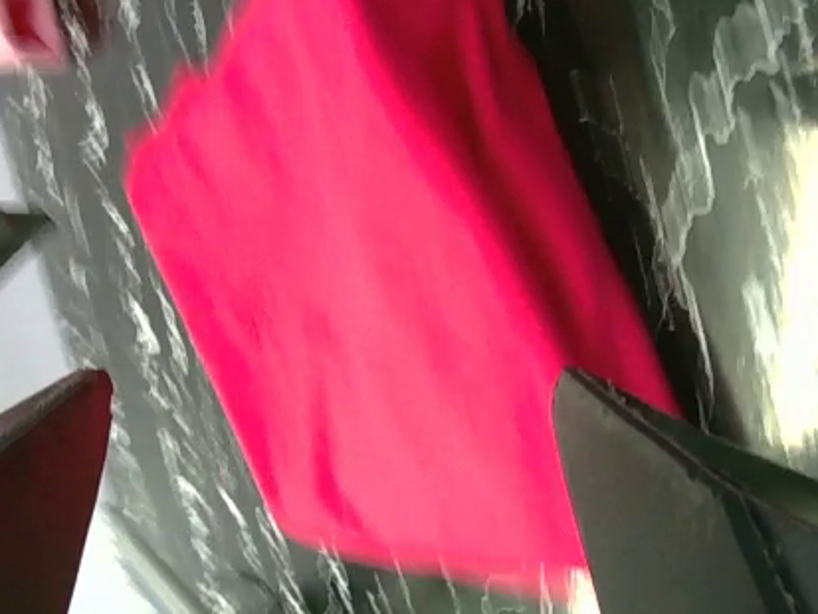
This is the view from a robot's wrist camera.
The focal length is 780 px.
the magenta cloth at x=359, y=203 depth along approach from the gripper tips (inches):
3.5
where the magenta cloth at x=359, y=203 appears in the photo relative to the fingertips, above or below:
above
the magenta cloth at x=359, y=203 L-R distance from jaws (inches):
right 0.3
